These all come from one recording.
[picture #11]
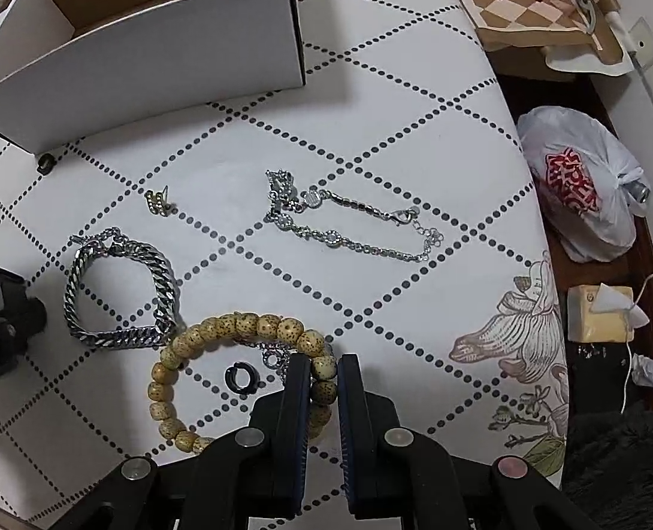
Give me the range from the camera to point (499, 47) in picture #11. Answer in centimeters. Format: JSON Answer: {"value_cm": 46.6}
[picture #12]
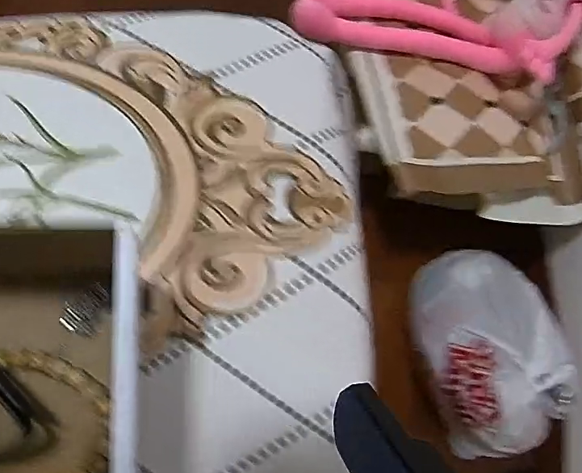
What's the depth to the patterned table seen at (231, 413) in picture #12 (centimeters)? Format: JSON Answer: {"value_cm": 20.5}
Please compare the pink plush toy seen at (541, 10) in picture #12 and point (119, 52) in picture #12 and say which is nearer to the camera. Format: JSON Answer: {"value": "point (119, 52) in picture #12"}
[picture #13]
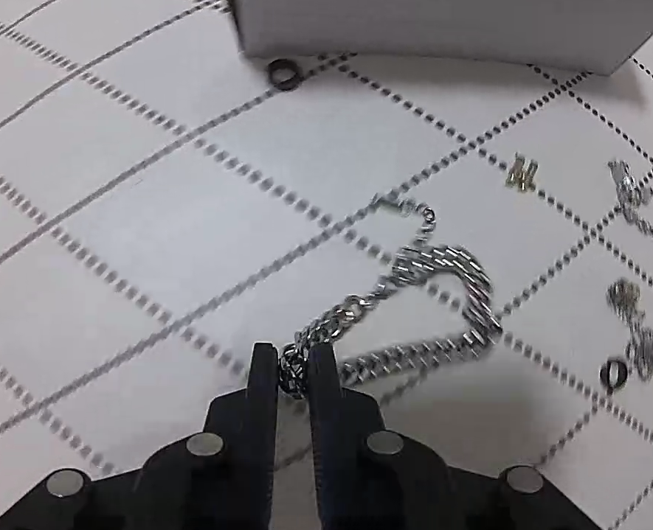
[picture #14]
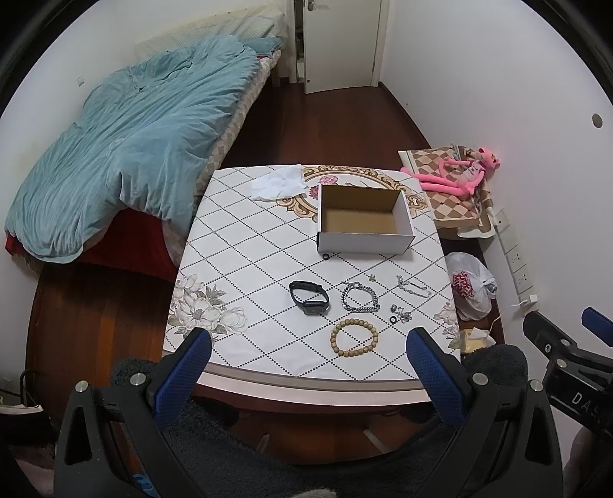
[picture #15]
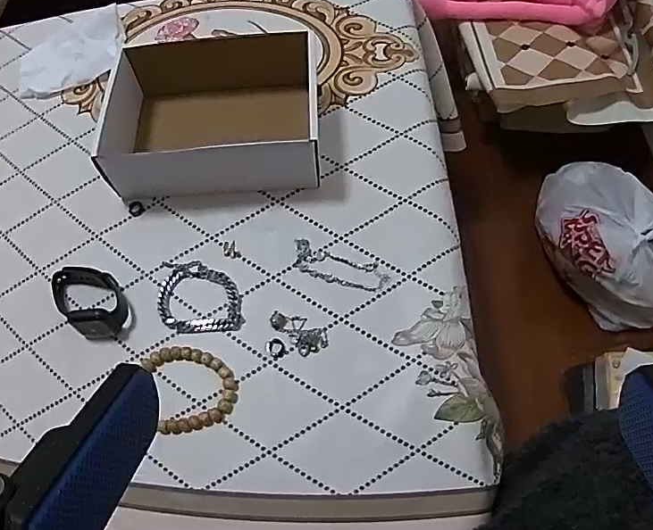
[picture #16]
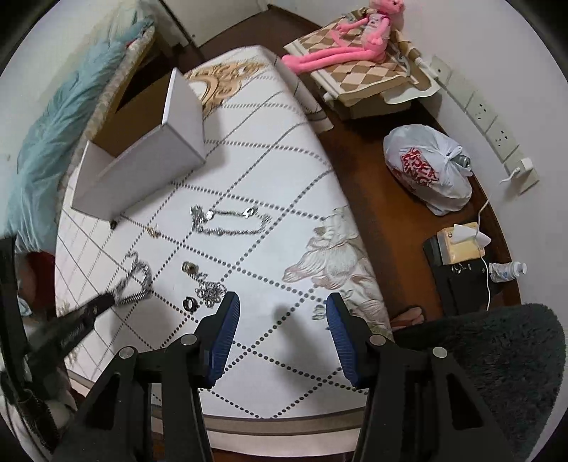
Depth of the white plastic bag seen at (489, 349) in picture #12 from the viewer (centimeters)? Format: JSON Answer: {"value_cm": 56.9}
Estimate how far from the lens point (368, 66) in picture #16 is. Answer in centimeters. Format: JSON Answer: {"value_cm": 46.4}
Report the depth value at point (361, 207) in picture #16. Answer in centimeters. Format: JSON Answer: {"value_cm": 60.8}
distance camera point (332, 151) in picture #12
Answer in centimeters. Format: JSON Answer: {"value_cm": 25.7}
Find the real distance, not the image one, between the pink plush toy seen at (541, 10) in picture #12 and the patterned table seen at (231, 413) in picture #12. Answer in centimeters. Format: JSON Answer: {"value_cm": 61.9}
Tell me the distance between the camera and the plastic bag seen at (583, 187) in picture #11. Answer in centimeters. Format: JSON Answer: {"value_cm": 43.3}
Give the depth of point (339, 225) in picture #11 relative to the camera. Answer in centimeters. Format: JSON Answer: {"value_cm": 15.8}
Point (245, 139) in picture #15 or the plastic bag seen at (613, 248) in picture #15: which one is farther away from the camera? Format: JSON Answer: {"value": "plastic bag seen at (613, 248) in picture #15"}
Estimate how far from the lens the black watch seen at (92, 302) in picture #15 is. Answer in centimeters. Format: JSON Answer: {"value_cm": 43.5}
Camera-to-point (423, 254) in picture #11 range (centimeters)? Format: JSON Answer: {"value_cm": 15.4}
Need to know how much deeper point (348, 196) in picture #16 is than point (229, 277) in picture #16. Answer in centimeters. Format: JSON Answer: {"value_cm": 45.1}
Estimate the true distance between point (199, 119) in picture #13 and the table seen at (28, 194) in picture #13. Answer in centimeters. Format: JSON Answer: {"value_cm": 7.5}
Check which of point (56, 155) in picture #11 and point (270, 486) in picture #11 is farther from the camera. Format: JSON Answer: {"value": "point (56, 155) in picture #11"}
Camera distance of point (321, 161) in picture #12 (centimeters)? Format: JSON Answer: {"value_cm": 25.2}
